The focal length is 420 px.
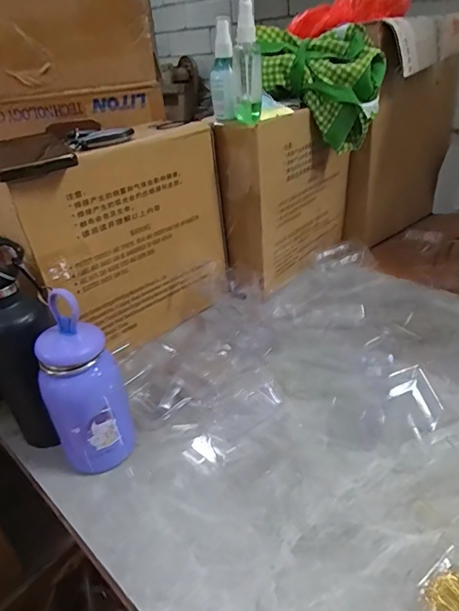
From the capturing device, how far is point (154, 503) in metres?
0.406

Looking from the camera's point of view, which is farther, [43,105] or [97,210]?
[43,105]

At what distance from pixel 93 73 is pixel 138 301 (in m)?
0.403

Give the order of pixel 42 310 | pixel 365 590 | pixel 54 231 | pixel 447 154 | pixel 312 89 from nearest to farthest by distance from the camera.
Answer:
pixel 365 590
pixel 42 310
pixel 54 231
pixel 312 89
pixel 447 154

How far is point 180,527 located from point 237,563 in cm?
6.2

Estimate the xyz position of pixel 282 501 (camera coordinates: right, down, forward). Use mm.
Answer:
(50, 184, 395)

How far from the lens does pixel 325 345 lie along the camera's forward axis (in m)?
0.585

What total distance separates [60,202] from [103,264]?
0.311 ft

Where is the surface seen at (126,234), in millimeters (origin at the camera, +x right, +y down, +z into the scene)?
(-133, -92, 543)

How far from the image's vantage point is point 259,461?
43.2 centimetres

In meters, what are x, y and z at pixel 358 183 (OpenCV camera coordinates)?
(0.248, -0.234, 0.808)

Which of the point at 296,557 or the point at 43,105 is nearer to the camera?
the point at 296,557

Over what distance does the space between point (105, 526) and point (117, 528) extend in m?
0.012

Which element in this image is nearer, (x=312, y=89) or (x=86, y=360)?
(x=86, y=360)

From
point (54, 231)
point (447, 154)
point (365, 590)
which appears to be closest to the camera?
point (365, 590)

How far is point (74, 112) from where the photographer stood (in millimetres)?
697

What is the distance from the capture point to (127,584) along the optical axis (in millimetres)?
342

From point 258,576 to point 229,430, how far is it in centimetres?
14.9

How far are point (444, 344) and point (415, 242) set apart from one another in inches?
12.91

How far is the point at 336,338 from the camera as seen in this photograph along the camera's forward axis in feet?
1.940

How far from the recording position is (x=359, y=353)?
22.28 inches

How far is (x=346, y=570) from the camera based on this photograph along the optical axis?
1.117ft

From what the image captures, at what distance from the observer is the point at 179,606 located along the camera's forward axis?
328 millimetres
